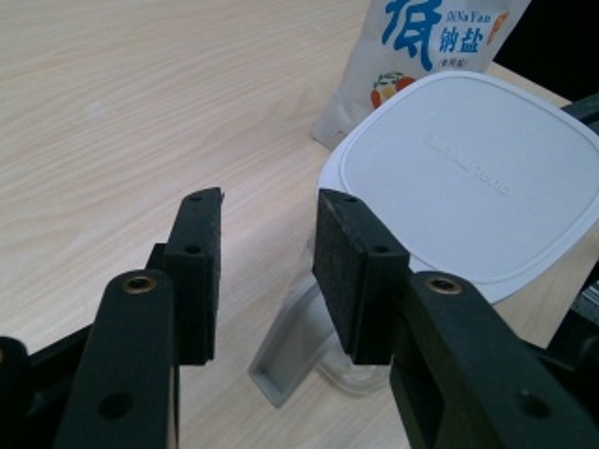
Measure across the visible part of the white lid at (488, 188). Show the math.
Real size ≈ 7.4 cm
Opposite edges: (390, 101), (563, 254)
Apparent size = √((563 - 390)² + (254 - 101)²) = 231 px
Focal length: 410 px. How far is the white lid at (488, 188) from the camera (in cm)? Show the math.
Distance from the camera = focal length × real size / apparent size = 410 × 7.4 / 231 = 13.1 cm
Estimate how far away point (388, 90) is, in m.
0.275
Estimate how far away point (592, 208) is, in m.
0.121
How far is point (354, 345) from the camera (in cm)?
8.6
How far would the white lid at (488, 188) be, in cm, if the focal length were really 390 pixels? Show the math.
Distance from the camera = focal length × real size / apparent size = 390 × 7.4 / 231 = 12.5 cm
